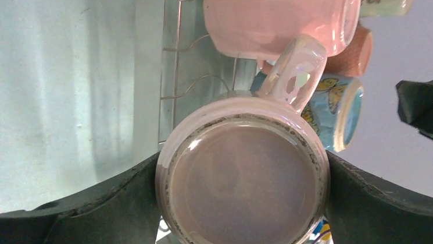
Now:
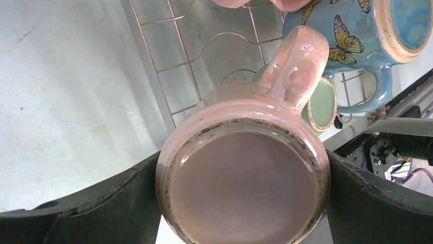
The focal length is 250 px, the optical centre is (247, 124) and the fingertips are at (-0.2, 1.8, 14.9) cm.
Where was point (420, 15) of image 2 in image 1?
[353, 120]
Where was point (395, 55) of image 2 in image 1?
[337, 148]
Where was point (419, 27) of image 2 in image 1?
[350, 129]
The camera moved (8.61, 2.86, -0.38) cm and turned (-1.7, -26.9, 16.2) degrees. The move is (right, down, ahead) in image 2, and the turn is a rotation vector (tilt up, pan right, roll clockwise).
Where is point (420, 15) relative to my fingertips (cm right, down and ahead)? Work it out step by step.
Same point in image 1: (353, 120)
Lens distortion: small
Corrected for the turn = (353, 120) rotated by (1.7, 26.9, -16.2) degrees = (532, 46)
Disparity in x = 532 - 420 = 112 px
Pixels from centre = 532 - 247 = 285 px
Depth = (focal length * move right - pixels from centre * move ahead) / disparity = (250 * 8.61 - 285 * (-0.38)) / 112 = (2152.5 - (-108.3)) / 112 = 2260.8 / 112 = 20.2 cm
Right of the camera ≈ 14.1 cm
Down from the camera ≈ -8.9 cm
From the fingertips = (right, down, depth) - fingertips = (14.1, -8.9, 20.2) - (-0.2, 1.8, 14.9) = (14.3, -10.7, 5.3) cm
Between the fingers? no
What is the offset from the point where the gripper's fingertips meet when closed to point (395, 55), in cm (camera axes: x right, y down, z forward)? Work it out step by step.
Same point in image 1: (337, 148)
Lens distortion: small
Corrected for the turn = (337, 148) rotated by (1.7, 26.9, -16.2) degrees = (514, 91)
Disparity in x = 514 - 395 = 119 px
Pixels from centre = 514 - 247 = 267 px
Depth = (focal length * move right - pixels from centre * move ahead) / disparity = (250 * 8.61 - 267 * (-0.38)) / 119 = (2152.5 - (-101.46)) / 119 = 2253.96 / 119 = 18.9 cm
Right of the camera = (x - centre x) * depth / focal length = (395 - 247) * 18.9 / 250 = 11.2 cm
Down from the camera = (y - centre y) * depth / focal length = (55 - 124) * 18.9 / 250 = -5.2 cm
From the fingertips = (right, down, depth) - fingertips = (11.2, -5.2, 18.9) - (-0.2, 1.8, 14.9) = (11.4, -7.0, 4.0) cm
Between the fingers? no
